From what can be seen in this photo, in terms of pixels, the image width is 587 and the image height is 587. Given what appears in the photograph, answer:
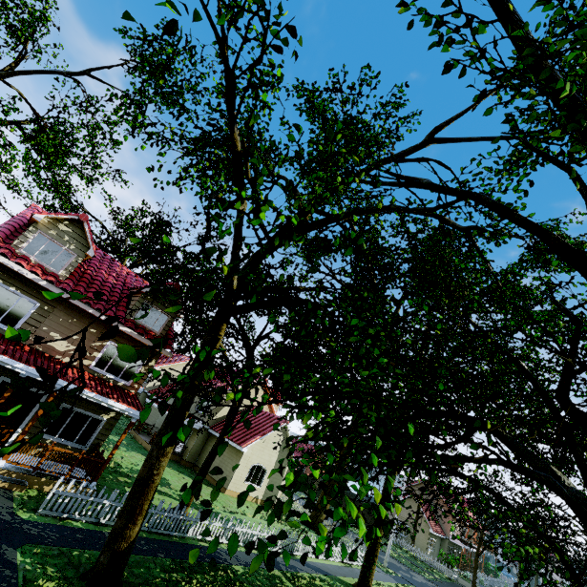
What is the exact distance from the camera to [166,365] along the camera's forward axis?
39543 millimetres

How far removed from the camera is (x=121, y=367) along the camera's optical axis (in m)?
14.7

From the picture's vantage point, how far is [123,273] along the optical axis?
17522 mm

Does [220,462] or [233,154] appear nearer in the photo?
[233,154]

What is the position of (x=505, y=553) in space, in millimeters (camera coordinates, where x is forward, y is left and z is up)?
(8502, -5973, -7312)

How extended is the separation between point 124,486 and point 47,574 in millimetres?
8051

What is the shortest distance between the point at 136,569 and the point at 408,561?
35241 millimetres

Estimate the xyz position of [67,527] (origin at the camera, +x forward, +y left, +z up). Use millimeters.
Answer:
(9767, 7155, -7406)

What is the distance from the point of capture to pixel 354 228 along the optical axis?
27213 millimetres

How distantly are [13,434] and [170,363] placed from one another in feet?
94.3

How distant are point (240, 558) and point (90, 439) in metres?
8.48

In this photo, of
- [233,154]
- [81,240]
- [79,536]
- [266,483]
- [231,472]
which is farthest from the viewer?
[266,483]

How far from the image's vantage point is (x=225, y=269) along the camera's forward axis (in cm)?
375

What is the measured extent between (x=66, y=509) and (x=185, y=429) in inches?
431

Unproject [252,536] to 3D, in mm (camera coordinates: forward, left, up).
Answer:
(16513, 2205, -13149)

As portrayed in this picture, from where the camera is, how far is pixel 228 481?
75.9 feet

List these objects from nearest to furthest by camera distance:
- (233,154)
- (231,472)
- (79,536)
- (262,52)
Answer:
(262,52)
(233,154)
(79,536)
(231,472)

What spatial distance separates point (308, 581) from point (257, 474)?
35.9ft

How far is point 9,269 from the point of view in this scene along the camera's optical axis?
12.0 meters

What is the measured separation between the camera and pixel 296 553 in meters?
17.4

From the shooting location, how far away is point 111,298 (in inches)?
589

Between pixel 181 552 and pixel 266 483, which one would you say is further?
pixel 266 483
